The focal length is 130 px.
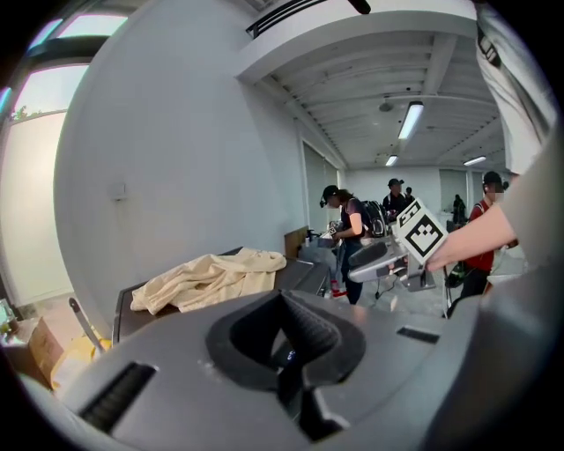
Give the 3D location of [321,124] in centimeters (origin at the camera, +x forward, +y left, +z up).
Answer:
(207.9, -75.9, 188.9)

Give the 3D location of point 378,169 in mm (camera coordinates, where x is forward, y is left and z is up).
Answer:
(3861, -3446, 1974)

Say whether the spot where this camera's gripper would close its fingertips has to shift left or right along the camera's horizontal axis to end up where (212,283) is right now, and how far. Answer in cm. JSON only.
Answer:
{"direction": "left", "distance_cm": 19.3}

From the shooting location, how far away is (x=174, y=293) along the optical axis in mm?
254

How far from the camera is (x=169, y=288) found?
0.26 meters

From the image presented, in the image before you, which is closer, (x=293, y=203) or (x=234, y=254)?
(x=234, y=254)

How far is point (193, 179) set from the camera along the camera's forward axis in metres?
0.69

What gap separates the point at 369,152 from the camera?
3301 mm

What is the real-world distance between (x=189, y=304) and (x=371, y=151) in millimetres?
4758

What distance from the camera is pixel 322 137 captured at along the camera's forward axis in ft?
7.47

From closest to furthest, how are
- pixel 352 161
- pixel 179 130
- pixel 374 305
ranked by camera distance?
1. pixel 179 130
2. pixel 374 305
3. pixel 352 161

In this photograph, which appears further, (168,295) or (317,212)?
(317,212)

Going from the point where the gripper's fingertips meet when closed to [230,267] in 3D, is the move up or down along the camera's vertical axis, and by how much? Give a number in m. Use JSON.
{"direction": "down", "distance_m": 0.072}

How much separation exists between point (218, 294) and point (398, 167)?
567.7 cm

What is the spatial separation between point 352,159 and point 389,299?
14.372 ft

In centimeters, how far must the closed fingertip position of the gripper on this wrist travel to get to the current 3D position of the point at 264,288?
23.1

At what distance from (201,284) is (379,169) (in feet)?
18.15

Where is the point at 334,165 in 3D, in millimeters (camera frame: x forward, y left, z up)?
(3786, -1685, 1893)

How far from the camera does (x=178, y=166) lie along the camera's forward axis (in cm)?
61.1

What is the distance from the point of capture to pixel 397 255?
182 mm

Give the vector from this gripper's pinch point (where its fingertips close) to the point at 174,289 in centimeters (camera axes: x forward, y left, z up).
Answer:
(15.1, 27.4, -10.7)

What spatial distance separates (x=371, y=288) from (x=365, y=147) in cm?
348.4

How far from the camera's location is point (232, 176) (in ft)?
3.01

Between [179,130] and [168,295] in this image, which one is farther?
[179,130]

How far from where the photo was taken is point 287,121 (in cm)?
149.3

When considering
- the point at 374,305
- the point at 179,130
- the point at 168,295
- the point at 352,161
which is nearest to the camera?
the point at 168,295

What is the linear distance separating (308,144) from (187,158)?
2271 millimetres
